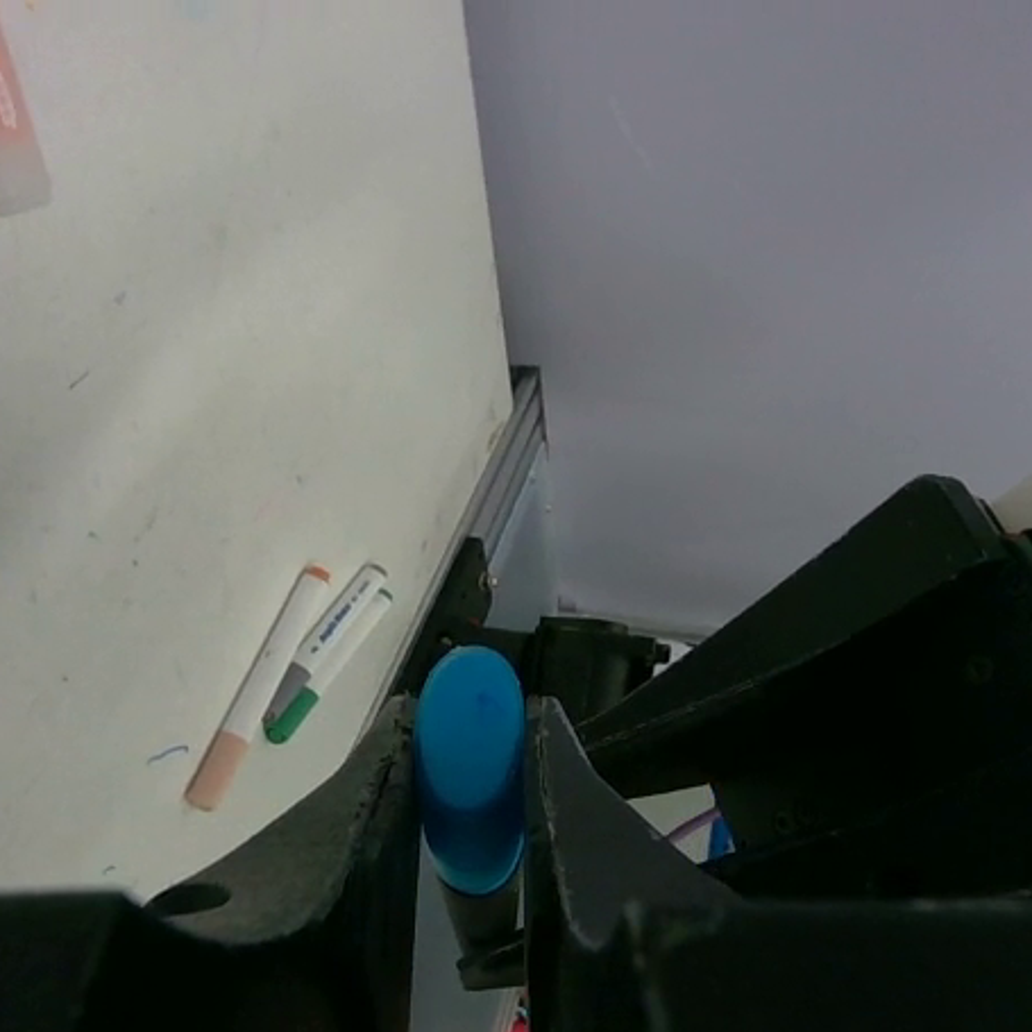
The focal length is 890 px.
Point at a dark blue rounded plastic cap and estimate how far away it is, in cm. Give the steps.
Location: (470, 701)
Endpoints: (470, 647), (470, 894)
Apparent size = 894 - 647 = 247 px
True size ≈ 3.5 cm
Distance from the camera = focal length · true size / apparent size = 890 · 3.5 / 247 = 12.6 cm
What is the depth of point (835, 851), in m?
0.173
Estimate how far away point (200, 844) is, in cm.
36.4
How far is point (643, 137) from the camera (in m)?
0.613
